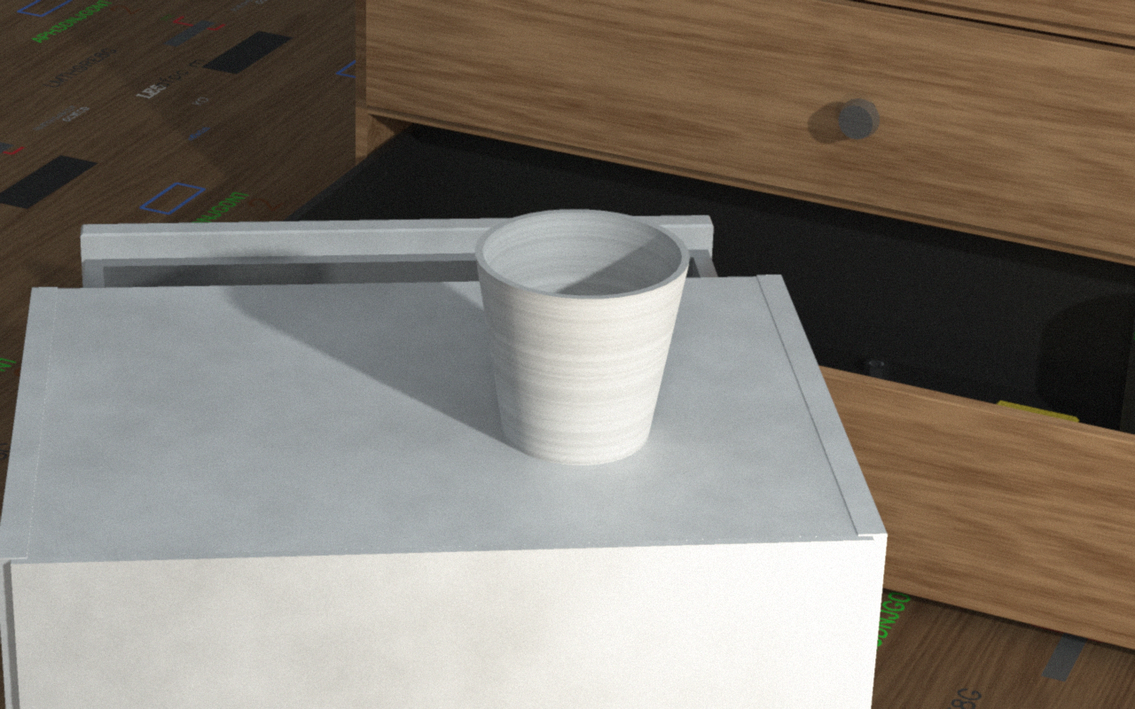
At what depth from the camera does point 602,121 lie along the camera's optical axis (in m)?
2.02

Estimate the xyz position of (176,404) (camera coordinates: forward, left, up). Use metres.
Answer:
(1.122, 0.152, -0.020)

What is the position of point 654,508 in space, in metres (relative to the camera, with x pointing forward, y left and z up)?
(1.061, -0.032, -0.057)

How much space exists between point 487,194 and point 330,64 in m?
0.50

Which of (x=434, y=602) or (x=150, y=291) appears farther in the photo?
(x=150, y=291)

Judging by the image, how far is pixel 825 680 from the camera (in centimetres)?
107.0

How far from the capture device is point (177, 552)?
1.02 m

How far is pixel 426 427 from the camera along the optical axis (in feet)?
3.65

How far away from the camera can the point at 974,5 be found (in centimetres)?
187.4

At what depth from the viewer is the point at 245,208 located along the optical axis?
232.6 centimetres

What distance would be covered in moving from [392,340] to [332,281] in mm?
136

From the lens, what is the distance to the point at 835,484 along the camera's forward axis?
108.2cm

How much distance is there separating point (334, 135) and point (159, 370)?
52.67 inches

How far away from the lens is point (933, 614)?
180.1cm

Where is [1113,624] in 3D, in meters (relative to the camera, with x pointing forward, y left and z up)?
(1.750, -0.332, -0.164)

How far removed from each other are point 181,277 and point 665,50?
2.441ft

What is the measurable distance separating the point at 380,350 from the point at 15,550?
0.21 meters

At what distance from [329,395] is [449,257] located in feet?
0.63

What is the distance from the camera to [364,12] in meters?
2.08

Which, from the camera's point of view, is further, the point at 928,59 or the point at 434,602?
the point at 928,59

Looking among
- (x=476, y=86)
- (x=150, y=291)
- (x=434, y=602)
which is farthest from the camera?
(x=476, y=86)

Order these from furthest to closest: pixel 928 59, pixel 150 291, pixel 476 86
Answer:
pixel 476 86, pixel 928 59, pixel 150 291
